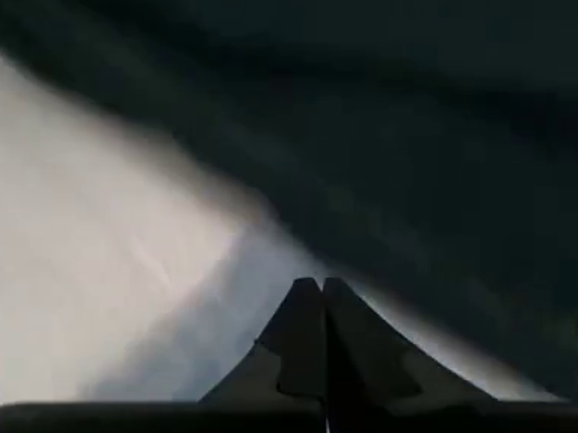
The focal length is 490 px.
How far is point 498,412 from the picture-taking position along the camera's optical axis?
4.1 cm

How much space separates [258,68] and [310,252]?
0.424 feet

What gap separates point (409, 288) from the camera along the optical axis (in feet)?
0.949

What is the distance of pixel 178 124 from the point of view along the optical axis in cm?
33.0

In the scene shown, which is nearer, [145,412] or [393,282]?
[145,412]

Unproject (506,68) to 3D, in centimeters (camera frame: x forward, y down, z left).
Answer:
(32.3, -9.6, -14.1)

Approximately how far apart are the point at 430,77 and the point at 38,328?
303mm

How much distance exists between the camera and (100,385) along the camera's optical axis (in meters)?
0.294

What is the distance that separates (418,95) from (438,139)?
3.2cm

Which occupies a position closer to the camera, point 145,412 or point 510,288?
point 145,412

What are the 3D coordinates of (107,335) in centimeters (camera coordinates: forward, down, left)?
(30.4, 7.6, 11.5)

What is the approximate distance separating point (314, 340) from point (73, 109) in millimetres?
336

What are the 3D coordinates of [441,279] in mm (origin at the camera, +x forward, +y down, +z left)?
(289, 37, -89)

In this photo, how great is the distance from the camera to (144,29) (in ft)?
1.100

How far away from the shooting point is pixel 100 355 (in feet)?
0.985

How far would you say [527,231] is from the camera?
30.2cm

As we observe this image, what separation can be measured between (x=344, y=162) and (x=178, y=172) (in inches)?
4.54

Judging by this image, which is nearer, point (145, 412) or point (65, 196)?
point (145, 412)

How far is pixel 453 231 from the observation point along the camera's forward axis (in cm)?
30.1

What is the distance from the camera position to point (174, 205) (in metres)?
0.332

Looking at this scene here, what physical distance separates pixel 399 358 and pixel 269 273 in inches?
9.75
